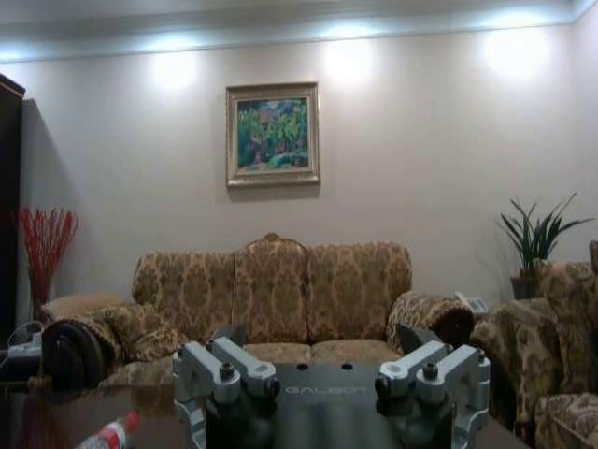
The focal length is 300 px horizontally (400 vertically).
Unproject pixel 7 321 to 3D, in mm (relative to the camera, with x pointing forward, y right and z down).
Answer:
(2406, -2352, 553)

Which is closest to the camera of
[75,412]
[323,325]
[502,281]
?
[75,412]

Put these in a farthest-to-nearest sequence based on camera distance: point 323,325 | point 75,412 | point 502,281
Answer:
point 502,281 > point 323,325 > point 75,412

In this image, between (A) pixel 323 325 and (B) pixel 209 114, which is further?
(B) pixel 209 114

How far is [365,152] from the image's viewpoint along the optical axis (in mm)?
2517

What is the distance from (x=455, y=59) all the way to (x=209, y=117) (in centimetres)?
212.0

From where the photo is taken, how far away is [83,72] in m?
2.630

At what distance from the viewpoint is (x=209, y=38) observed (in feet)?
8.579

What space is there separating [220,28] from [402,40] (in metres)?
1.575

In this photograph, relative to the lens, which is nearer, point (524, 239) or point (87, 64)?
point (524, 239)

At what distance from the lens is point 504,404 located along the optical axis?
1329 millimetres

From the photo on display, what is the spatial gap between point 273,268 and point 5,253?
2.176 m

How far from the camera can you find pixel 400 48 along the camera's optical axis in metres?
2.571

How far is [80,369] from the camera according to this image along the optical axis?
1556mm

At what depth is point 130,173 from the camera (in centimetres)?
255.2

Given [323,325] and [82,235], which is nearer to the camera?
[323,325]

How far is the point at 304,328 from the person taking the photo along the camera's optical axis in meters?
2.063

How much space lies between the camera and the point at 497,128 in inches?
98.20

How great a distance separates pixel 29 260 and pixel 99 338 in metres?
1.228

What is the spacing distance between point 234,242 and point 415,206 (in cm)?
150.1

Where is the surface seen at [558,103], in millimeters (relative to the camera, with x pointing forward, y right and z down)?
(2492, 2136, -784)

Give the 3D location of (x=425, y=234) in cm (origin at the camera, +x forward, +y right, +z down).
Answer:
(245.0, 100.6, 3.0)

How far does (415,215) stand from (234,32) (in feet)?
6.346
